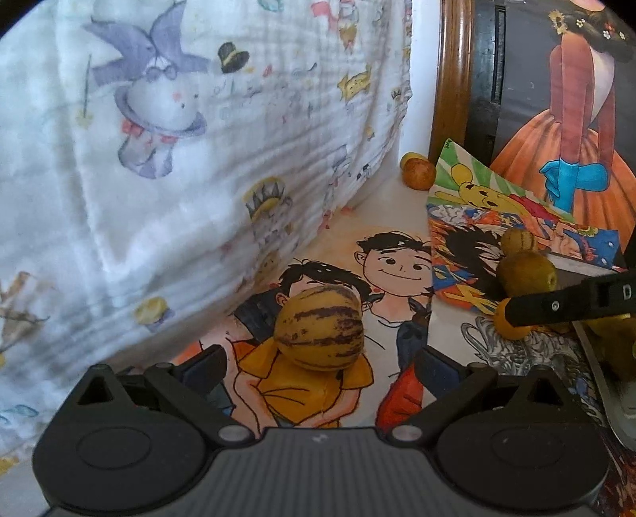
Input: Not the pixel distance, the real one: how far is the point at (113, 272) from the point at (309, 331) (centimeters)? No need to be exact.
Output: That's roughly 10 cm.
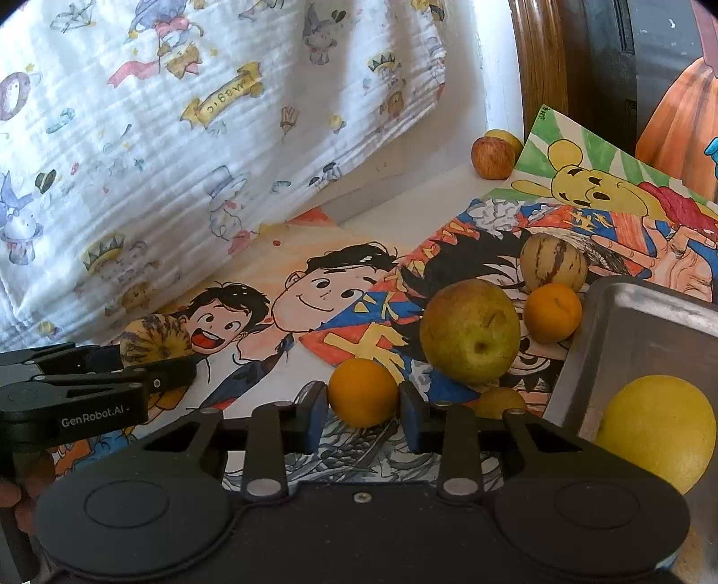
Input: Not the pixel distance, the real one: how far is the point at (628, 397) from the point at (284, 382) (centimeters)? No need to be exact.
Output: That's roughly 18 cm.
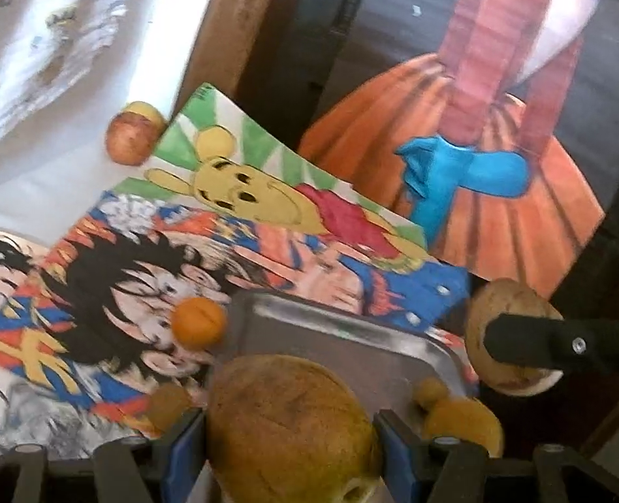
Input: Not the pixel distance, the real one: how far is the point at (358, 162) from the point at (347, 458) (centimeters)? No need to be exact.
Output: That's roughly 79 cm.
